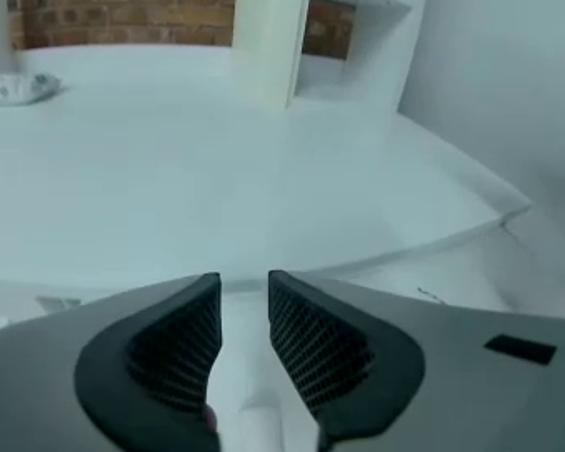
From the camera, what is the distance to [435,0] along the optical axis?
0.594 metres

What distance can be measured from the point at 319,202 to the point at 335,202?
1.8 cm

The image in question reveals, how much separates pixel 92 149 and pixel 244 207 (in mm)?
200

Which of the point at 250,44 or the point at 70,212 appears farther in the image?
the point at 250,44

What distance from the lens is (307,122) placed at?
15.53 inches

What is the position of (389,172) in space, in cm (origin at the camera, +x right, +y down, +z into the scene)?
(14.0, -6.4, 32.0)

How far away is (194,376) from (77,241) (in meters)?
0.135

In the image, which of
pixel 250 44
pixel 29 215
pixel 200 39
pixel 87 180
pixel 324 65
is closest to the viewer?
pixel 29 215

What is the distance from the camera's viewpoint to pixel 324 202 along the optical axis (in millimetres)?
252

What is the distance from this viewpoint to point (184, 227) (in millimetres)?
195

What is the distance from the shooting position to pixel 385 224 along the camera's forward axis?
0.245 meters

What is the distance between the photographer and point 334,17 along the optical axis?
1.957 feet

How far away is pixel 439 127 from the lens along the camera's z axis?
78.1cm

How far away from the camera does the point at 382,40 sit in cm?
49.3

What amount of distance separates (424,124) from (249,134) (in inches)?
31.13

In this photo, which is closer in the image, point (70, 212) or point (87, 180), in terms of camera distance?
point (70, 212)

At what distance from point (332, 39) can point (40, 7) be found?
861mm

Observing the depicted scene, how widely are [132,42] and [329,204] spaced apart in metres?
0.652

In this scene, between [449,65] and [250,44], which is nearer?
[250,44]

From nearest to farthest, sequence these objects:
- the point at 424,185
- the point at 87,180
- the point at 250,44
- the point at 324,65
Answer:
the point at 87,180
the point at 424,185
the point at 250,44
the point at 324,65

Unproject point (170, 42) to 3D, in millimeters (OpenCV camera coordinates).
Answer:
(-287, -476, 500)

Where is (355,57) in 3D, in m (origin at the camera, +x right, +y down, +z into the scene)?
(0.221, -0.446, 0.589)

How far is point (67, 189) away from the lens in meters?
0.186
